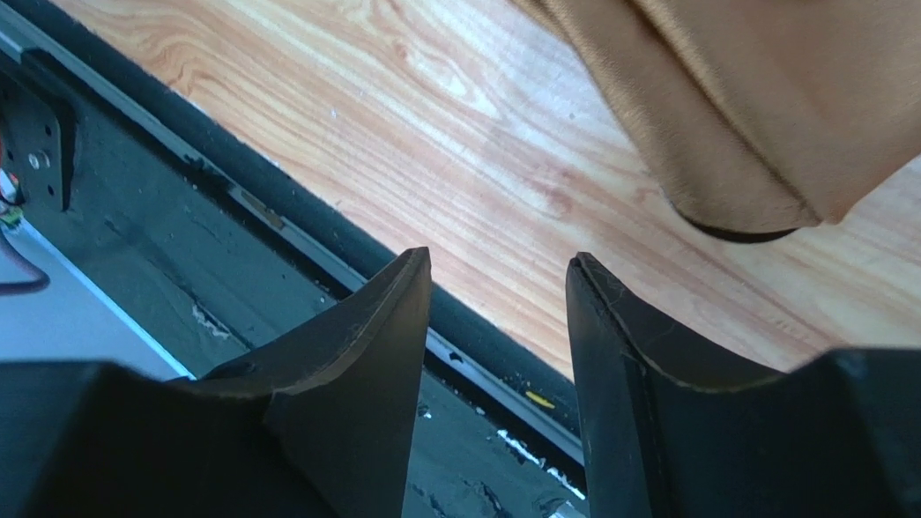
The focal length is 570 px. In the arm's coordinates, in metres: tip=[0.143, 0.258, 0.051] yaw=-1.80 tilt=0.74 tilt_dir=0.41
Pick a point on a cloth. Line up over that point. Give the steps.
Cloth: at (797, 21)
Spot straight below the gripper: (556, 218)
Gap right in the image ≈ 0.062 m
Gap up in the image ≈ 0.061 m
Image right, in the arm's axes = (cos(yaw), sin(yaw)) = (cos(-1.80), sin(-1.80)) = (-0.227, -0.974)
Image up, in the arm's axes = (-sin(yaw), cos(yaw)) = (0.974, -0.227)
Move = gap right * image right + gap up * image up = 0.062 * (-0.227, -0.974) + 0.061 * (0.974, -0.227) = (0.045, -0.074) m
New position = tip + move = (0.143, 0.258) + (0.045, -0.074) = (0.188, 0.184) m
Length of the move = sqrt(0.045^2 + (-0.074)^2) = 0.087 m
Lined up before moving (within 0.02 m)? 0.087 >= 0.02, so no
